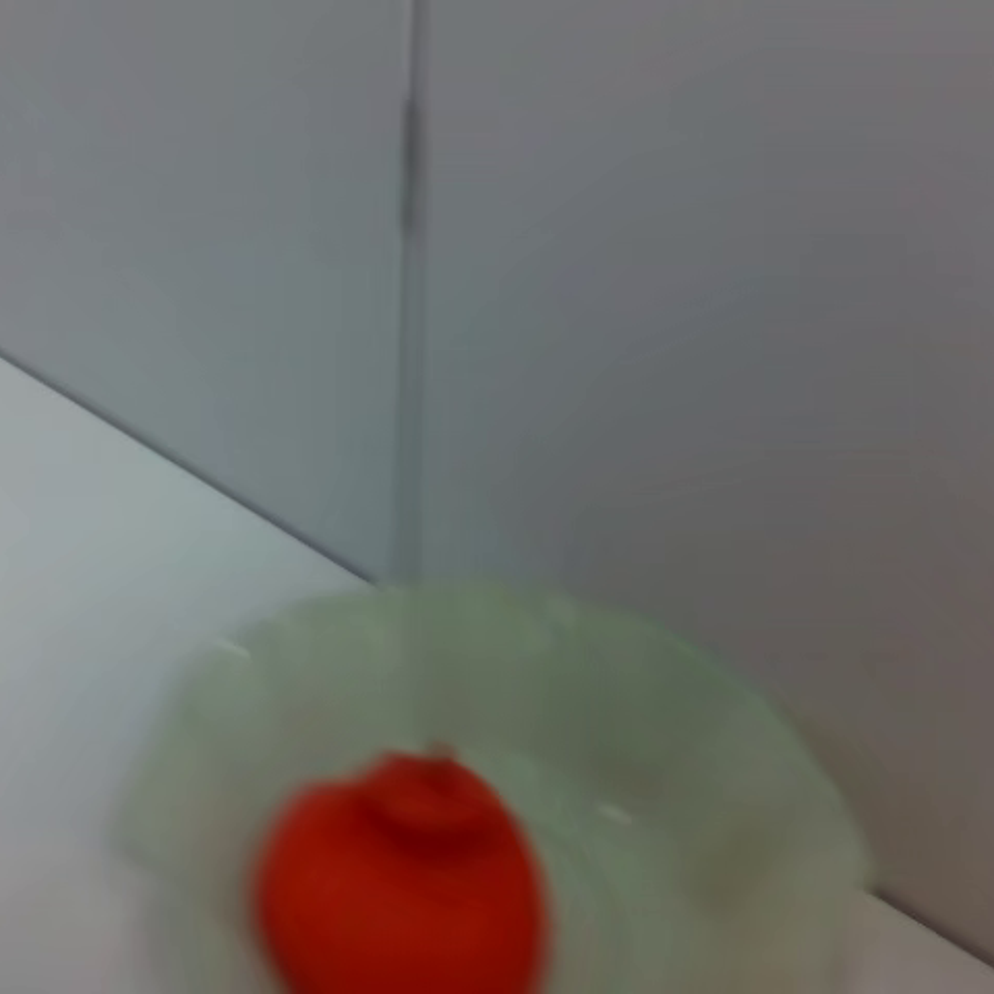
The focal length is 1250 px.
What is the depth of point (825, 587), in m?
0.40
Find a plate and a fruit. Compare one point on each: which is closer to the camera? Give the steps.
Plate: at (698, 769), depth ≈ 42.3 cm
Fruit: at (402, 881), depth ≈ 35.0 cm
Compare the depths: 35.0 < 42.3
Closer: fruit
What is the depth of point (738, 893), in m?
0.39
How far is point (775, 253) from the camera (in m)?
0.37
